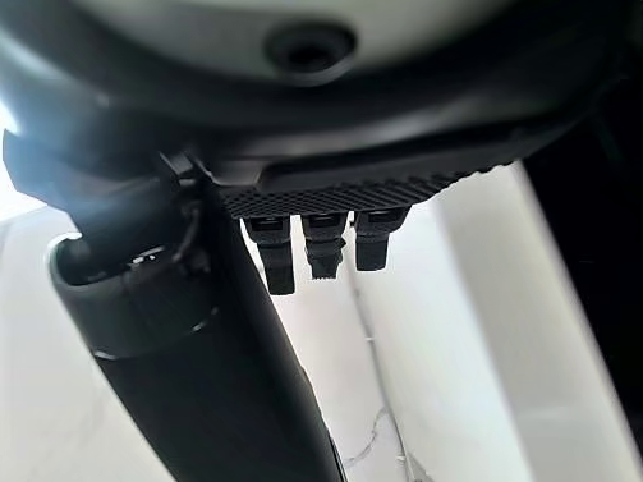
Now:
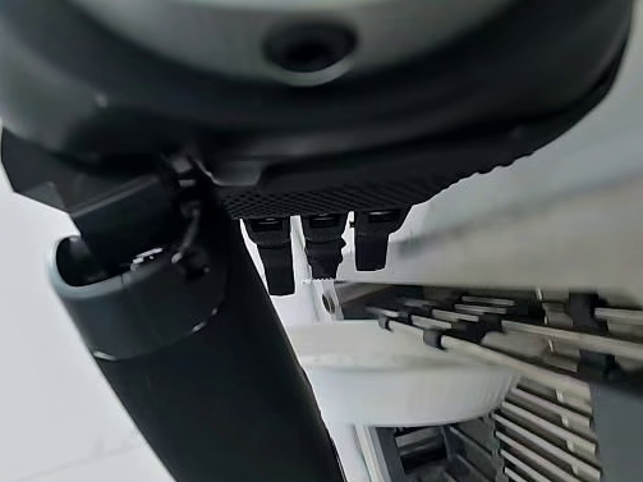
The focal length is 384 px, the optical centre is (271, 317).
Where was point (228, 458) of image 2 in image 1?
on the gripper
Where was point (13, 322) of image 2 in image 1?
hidden
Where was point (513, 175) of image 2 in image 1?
out of view
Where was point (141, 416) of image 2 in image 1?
on the gripper
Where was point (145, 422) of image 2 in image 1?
on the gripper
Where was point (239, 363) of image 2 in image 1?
on the gripper
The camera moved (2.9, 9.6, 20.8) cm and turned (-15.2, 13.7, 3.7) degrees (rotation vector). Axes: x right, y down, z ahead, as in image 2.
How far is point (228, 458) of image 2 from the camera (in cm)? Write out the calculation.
In image 1: it moves with the camera, so can't triangulate
Estimated depth ≈ 7.4 cm
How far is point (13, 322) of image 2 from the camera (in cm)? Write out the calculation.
In image 1: hidden, so can't triangulate
Estimated depth ≈ 49.4 cm
